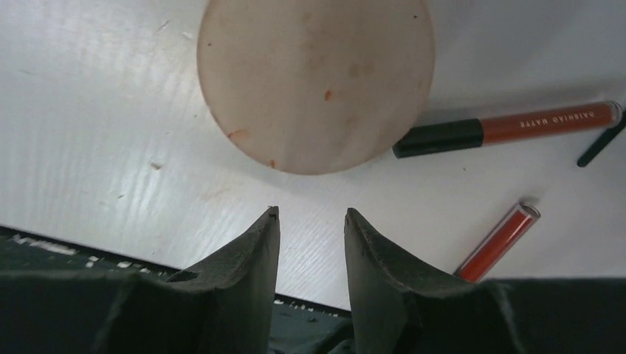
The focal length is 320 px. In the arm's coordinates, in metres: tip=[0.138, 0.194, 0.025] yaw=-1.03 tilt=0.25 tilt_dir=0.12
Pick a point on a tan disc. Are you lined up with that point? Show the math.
Tan disc: at (316, 66)
Going straight down, the gripper lands at: (308, 187)
Offset right in the picture ≈ 0.003 m
Offset up in the picture ≈ 0.065 m
Picture right, in the arm's axes = (cos(yaw), sin(yaw)) = (cos(-1.03), sin(-1.03)) = (0.515, -0.857)
Picture up, in the arm's axes = (-sin(yaw), cos(yaw)) = (0.857, 0.515)
Move = offset right × picture right + offset up × picture up = 0.003 × (0.515, -0.857) + 0.065 × (0.857, 0.515) = (0.057, 0.031) m
New position = tip + move = (0.138, 0.194) + (0.057, 0.031) = (0.195, 0.225) m
Length of the move = √(0.057² + 0.031²) = 0.065 m
Lined up (within 0.02 m)? 0.065 ≥ 0.02, so no
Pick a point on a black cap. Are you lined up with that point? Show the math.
Black cap: at (455, 136)
Going straight down, the gripper lands at: (308, 187)
Offset right in the picture ≈ 0.066 m
Offset up in the picture ≈ 0.032 m
Picture right, in the arm's axes = (cos(yaw), sin(yaw)) = (cos(-1.03), sin(-1.03)) = (0.515, -0.857)
Picture up, in the arm's axes = (-sin(yaw), cos(yaw)) = (0.857, 0.515)
Move = offset right × picture right + offset up × picture up = 0.066 × (0.515, -0.857) + 0.032 × (0.857, 0.515) = (0.061, -0.040) m
New position = tip + move = (0.138, 0.194) + (0.061, -0.040) = (0.199, 0.154) m
Length of the move = √(0.061² + (-0.040)²) = 0.073 m
Lined up (within 0.02 m)? 0.073 ≥ 0.02, so no
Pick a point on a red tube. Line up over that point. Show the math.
Red tube: at (523, 215)
Going straight down, the gripper lands at: (308, 187)
Offset right in the picture ≈ 0.125 m
Offset up in the picture ≈ -0.026 m
Picture right, in the arm's axes = (cos(yaw), sin(yaw)) = (cos(-1.03), sin(-1.03)) = (0.515, -0.857)
Picture up, in the arm's axes = (-sin(yaw), cos(yaw)) = (0.857, 0.515)
Move = offset right × picture right + offset up × picture up = 0.125 × (0.515, -0.857) + (-0.026) × (0.857, 0.515) = (0.042, -0.121) m
New position = tip + move = (0.138, 0.194) + (0.042, -0.121) = (0.180, 0.073) m
Length of the move = √(0.042² + (-0.121)²) = 0.128 m
Lined up to begin with (within 0.02 m)? 0.128 ≥ 0.02, so no
